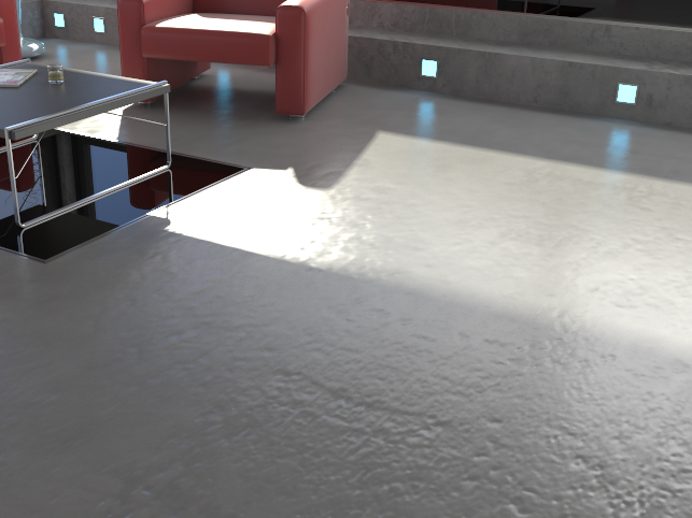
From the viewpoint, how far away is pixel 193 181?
179 inches

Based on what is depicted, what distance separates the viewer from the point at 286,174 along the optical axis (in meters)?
4.68

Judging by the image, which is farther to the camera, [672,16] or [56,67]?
[672,16]

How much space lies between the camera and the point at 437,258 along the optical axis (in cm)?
377

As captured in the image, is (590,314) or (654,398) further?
(590,314)

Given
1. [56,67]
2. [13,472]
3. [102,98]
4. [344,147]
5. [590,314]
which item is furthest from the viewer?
[344,147]

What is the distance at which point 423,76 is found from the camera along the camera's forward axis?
633cm

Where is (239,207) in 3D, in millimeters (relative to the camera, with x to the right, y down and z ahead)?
(-475, -227, 4229)

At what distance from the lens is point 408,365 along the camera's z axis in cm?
298

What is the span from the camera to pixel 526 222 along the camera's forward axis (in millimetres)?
4156

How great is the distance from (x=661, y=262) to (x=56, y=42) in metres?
5.53

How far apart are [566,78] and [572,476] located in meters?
3.85

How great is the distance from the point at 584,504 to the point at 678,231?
204 cm

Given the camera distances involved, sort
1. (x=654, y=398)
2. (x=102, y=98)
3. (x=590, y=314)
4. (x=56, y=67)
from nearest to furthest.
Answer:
(x=654, y=398) → (x=590, y=314) → (x=102, y=98) → (x=56, y=67)

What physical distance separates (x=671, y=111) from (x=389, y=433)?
147 inches

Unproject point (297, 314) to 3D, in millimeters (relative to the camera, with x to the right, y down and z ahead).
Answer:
(-168, 191, 3283)

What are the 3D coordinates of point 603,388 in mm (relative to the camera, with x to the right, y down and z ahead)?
(766, 388, 2899)

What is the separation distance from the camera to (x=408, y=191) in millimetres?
4488

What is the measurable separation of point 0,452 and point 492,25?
4.81 metres

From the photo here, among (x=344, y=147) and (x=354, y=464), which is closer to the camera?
(x=354, y=464)

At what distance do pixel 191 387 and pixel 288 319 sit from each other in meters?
0.53

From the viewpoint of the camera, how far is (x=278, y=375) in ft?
9.51

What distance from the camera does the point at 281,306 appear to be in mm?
3334
